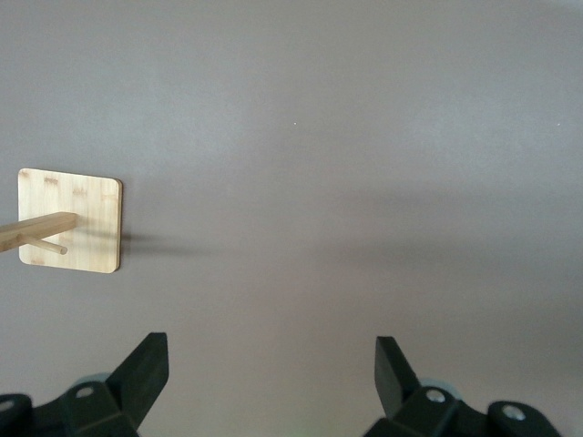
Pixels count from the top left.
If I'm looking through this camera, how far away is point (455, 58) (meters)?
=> 0.554
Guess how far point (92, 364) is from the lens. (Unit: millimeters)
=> 632
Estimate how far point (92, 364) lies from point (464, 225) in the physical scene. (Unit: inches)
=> 27.7
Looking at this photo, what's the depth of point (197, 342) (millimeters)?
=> 628
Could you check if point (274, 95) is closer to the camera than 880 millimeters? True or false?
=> true
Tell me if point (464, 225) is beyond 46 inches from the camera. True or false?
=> false
